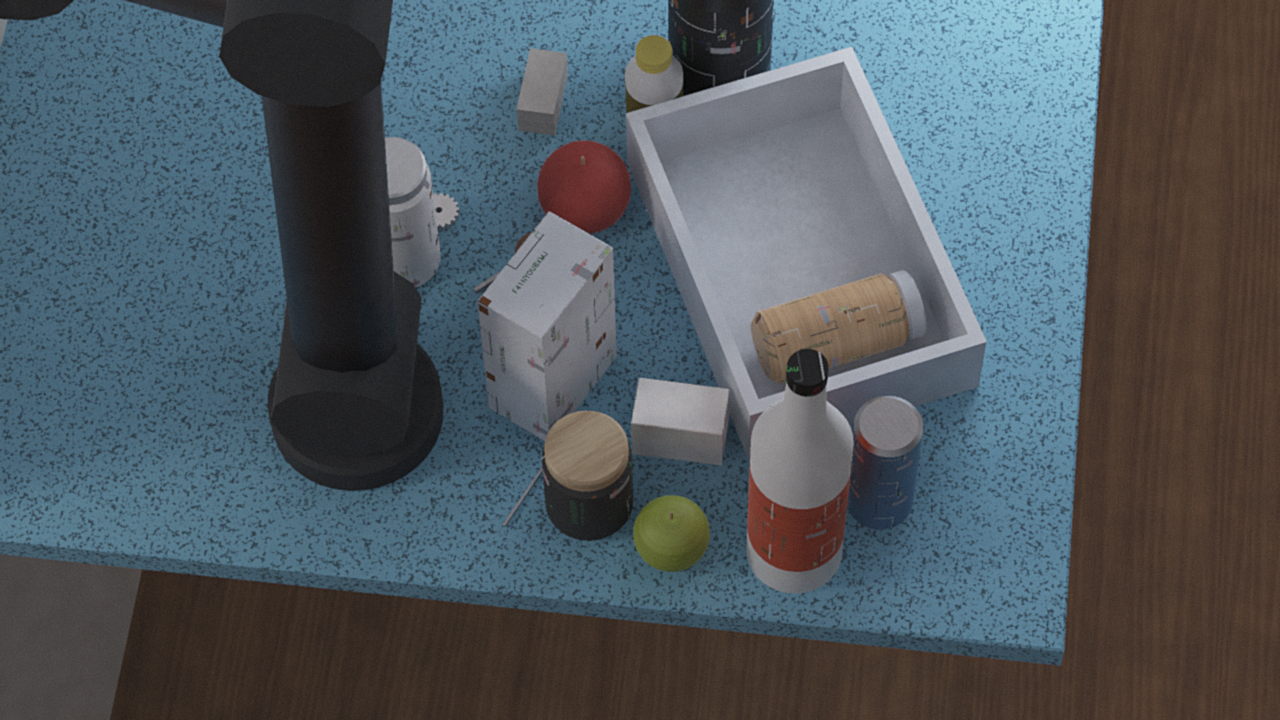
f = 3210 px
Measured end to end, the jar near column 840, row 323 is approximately 14 cm.
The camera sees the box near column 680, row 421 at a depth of 254 cm.
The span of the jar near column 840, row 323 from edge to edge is 6 cm.
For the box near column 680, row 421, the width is 7 cm.
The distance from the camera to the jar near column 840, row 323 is 257 cm.
